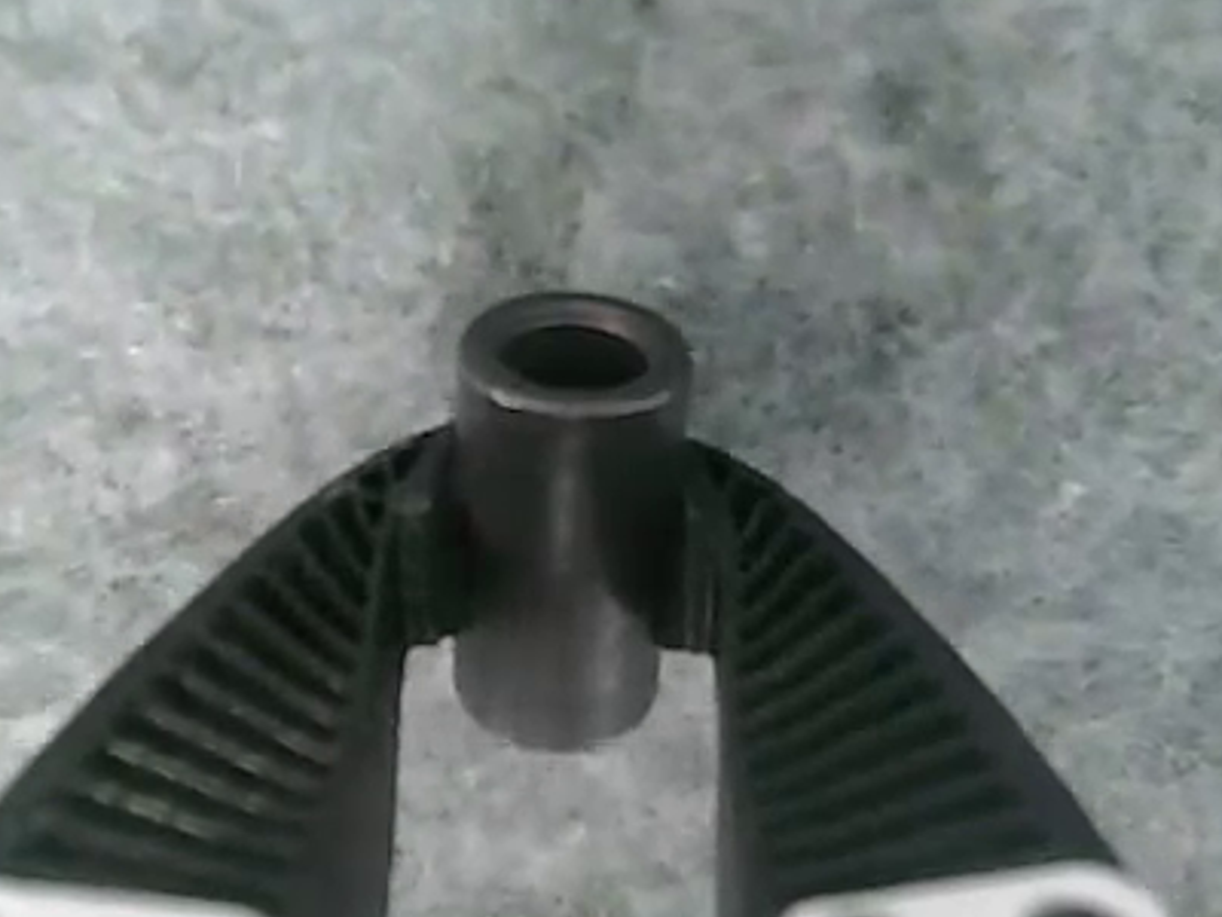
The sleeve at pixel column 563, row 545 measures 0.8 inches across.
In the real world, the longest dimension of the sleeve at pixel column 563, row 545 is about 1.5 inches.
